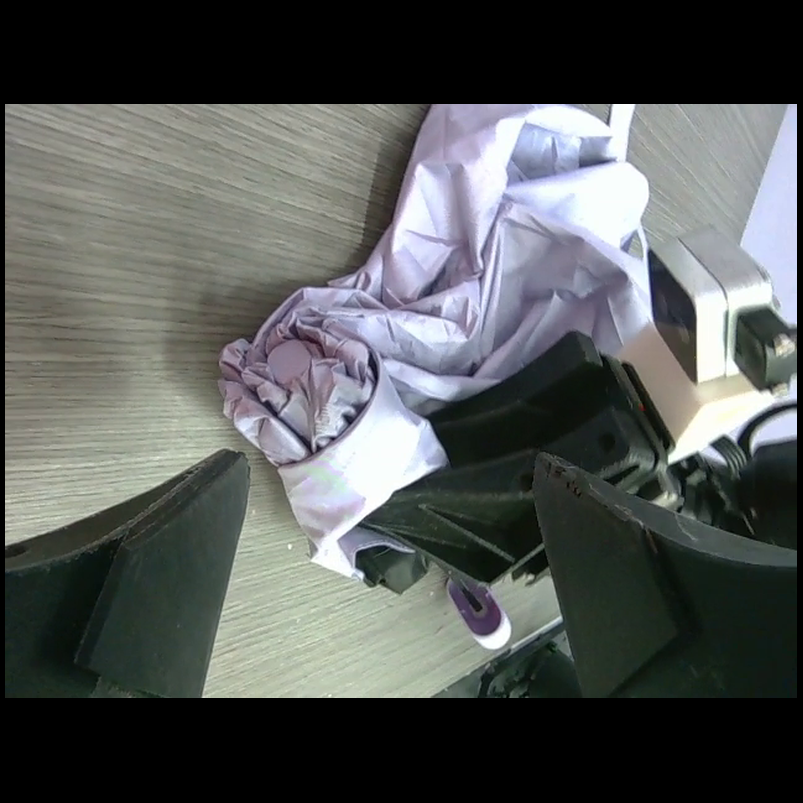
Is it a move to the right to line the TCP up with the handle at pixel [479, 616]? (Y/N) Y
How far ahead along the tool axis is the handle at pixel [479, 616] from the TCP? roughly 2.0 cm
